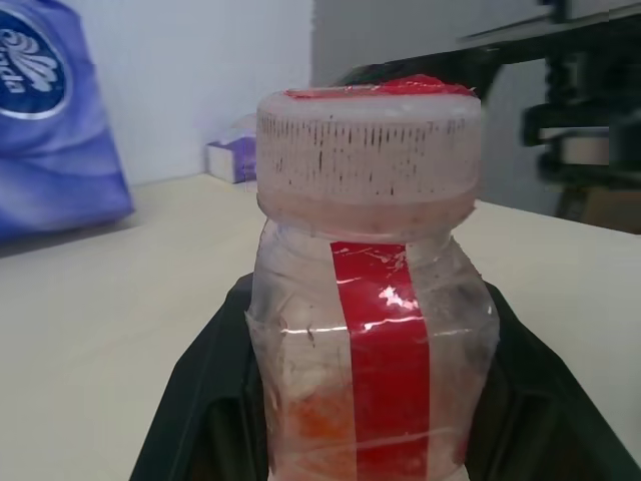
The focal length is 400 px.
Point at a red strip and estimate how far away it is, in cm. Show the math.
Location: (386, 323)
Opposite edges: (353, 364), (428, 355)
Size in the image = √((428 − 353)² + (364 − 355)²) = 76 px
Actual size ≈ 1.1 cm
Depth = focal length × actual size / size in the image = 400 × 1.1 / 76 = 5.8 cm
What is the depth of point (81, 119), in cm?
44.5
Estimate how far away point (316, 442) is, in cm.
6.3
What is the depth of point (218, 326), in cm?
7.0
